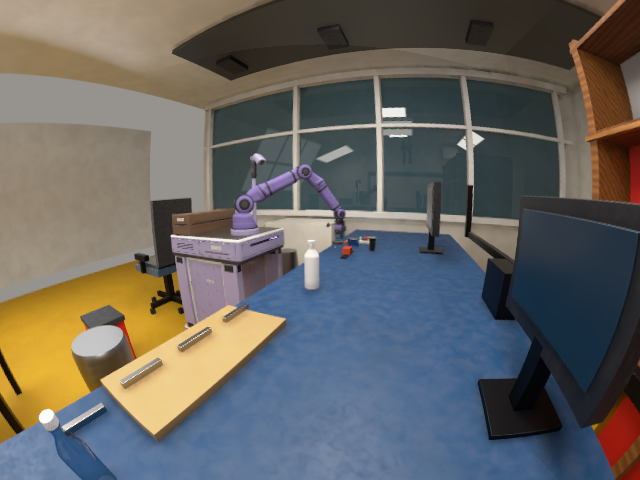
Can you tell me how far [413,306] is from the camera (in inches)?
35.47

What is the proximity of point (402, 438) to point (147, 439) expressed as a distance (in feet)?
1.587

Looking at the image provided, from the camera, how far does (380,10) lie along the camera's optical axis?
161.1cm

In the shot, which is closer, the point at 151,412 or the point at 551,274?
the point at 551,274

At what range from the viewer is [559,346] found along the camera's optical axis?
23.4 cm

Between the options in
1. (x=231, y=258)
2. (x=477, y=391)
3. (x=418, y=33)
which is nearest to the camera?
(x=477, y=391)

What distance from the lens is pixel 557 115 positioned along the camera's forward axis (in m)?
2.133

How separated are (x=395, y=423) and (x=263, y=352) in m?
0.399

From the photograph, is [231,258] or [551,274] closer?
[551,274]

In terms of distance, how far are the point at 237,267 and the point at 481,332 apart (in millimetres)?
1292

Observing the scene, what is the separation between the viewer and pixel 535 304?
34.3 cm

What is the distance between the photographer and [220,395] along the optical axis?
0.450 meters

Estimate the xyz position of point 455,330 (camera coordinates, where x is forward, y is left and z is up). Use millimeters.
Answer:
(696, -444, -297)

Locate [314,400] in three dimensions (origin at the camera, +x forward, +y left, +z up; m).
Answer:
(0.458, 0.012, -0.344)

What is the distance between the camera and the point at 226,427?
36.3cm

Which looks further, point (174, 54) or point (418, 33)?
point (174, 54)

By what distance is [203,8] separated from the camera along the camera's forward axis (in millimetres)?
1466

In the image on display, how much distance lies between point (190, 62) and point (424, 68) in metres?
3.275

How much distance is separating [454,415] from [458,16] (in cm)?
294.6

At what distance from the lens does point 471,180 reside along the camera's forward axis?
9.432 feet

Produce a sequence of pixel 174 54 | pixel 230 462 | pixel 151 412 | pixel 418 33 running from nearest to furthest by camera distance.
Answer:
pixel 230 462, pixel 151 412, pixel 418 33, pixel 174 54

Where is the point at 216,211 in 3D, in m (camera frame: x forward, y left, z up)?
(1.803, 0.800, 0.220)

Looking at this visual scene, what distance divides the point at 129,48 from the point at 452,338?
151.50 inches
